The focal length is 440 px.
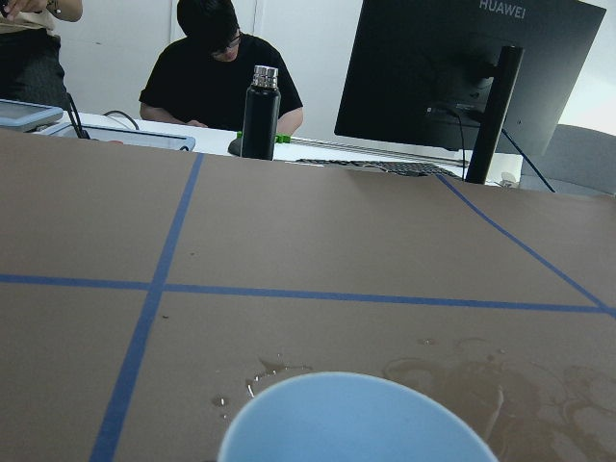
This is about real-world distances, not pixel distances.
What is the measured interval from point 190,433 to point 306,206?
1.161ft

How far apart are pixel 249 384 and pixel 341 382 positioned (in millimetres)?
67

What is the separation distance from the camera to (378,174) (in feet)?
2.411

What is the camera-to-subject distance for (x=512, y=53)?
77.1 cm

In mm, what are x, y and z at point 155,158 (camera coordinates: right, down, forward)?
(-217, -101, 631)

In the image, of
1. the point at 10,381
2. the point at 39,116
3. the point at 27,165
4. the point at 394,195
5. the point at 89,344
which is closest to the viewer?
the point at 10,381

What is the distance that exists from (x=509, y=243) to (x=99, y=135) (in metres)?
0.857

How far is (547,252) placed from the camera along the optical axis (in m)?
0.524

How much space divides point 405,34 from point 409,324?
1.991ft

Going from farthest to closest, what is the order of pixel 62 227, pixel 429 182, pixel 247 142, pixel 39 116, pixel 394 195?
pixel 39 116 > pixel 247 142 > pixel 429 182 > pixel 394 195 > pixel 62 227

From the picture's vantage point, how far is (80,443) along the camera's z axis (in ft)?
0.673

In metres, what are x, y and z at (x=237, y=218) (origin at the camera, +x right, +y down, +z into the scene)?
(-0.076, -0.011, 0.476)

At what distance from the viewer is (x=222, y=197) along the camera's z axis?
527 millimetres

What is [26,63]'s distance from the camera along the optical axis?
1.411m

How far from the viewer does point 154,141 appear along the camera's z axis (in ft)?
3.274

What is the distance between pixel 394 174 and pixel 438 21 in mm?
287

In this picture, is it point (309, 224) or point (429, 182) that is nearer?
point (309, 224)

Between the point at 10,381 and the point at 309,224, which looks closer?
the point at 10,381

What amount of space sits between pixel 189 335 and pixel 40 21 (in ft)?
5.645

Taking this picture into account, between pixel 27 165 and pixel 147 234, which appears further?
pixel 27 165

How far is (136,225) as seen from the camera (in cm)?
42.4

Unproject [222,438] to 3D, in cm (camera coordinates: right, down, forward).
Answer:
(-4.2, 10.4, 22.0)

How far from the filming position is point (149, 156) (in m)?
0.636
